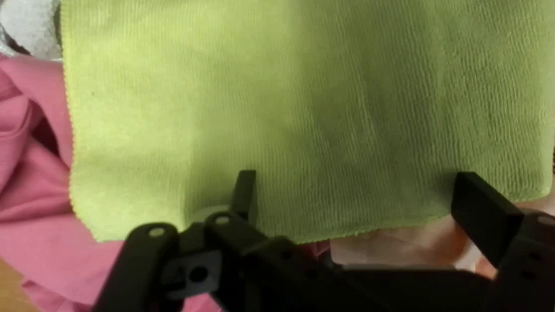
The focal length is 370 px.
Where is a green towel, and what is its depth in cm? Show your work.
Position in the image: (306, 96)
Edge pixels: (67, 97), (554, 97)
Size in pixels = 554 - 67 = 487 px
Physical size ≈ 21.8 cm
Depth = focal length × physical size / size in pixels = 370 × 21.8 / 487 = 16.6 cm
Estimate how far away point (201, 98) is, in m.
0.17
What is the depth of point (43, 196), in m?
0.19
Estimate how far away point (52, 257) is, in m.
0.20
